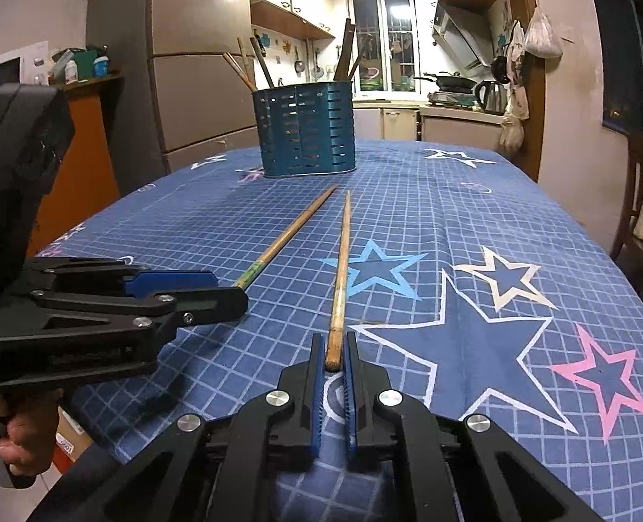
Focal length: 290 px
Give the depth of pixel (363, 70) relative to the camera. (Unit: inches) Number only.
113.7
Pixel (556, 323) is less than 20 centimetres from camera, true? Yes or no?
Yes.
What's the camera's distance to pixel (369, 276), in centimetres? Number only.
18.2
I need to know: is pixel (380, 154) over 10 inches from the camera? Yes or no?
Yes.
